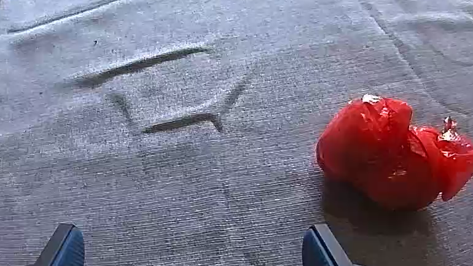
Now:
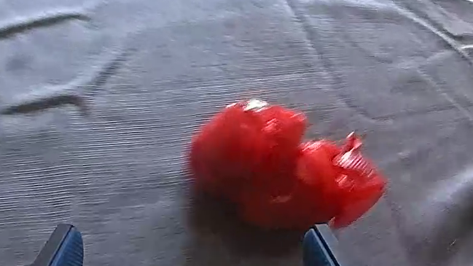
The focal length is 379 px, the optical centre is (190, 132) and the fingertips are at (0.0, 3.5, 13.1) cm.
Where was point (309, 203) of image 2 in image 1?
[420, 180]
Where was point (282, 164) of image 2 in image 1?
[397, 145]
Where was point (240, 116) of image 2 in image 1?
[358, 108]
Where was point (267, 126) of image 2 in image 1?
[382, 113]
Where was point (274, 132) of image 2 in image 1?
[388, 117]
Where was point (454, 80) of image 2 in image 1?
out of view
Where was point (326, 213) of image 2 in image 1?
[436, 185]
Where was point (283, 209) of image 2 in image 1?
[400, 188]
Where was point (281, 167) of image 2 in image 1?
[396, 149]
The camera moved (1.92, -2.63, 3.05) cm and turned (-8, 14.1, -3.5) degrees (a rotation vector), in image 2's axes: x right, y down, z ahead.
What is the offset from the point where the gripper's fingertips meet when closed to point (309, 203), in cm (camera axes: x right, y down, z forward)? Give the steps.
Match in image 1: (420, 180)
Lens distortion: significant, but it mostly cancels in the depth
Corrected for the turn = (420, 180) rotated by (8, -14.1, 3.5) degrees = (304, 134)
Parallax in y = 134 - 203 = -69 px
Pixels from centre = 134 - 132 = 2 px
Depth = (focal length × move down - pixels from centre × move ahead) / parallax = (379 × (-2.63) - 2 × 3.05) / (-69) = (-996.77 - 6.1) / (-69) = -1002.87 / (-69) = 14.5 cm
Right of the camera ≈ 4.8 cm
Down from the camera ≈ 2.8 cm
Offset = (right, down, depth) - fingertips = (4.8, 2.8, 14.5) - (0.0, 3.5, 13.1) = (4.8, -0.7, 1.4) cm
Would the fingertips close on that exact spot? no
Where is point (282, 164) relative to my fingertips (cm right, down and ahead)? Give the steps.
Match in image 1: (397, 145)
Lens distortion: significant, but it mostly cancels in the depth
Corrected for the turn = (397, 145) rotated by (8, -14.1, 3.5) degrees = (289, 102)
Parallax in y = 102 - 164 = -62 px
Pixels from centre = 102 - 132 = -30 px
Depth = (focal length × move down - pixels from centre × move ahead) / parallax = (379 × (-2.63) - (-30) × 3.05) / (-62) = (-996.77 - (-91.5)) / (-62) = -905.27 / (-62) = 14.6 cm
Right of the camera = (x - centre x) × depth / focal length = (282 - 190) × 14.6 / 379 = 3.5 cm
Down from the camera = (y - centre y) × depth / focal length = (164 - 132) × 14.6 / 379 = 1.2 cm
Offset = (right, down, depth) - fingertips = (3.5, 1.2, 14.6) - (0.0, 3.5, 13.1) = (3.5, -2.3, 1.5) cm
Would the fingertips close on that exact spot? no
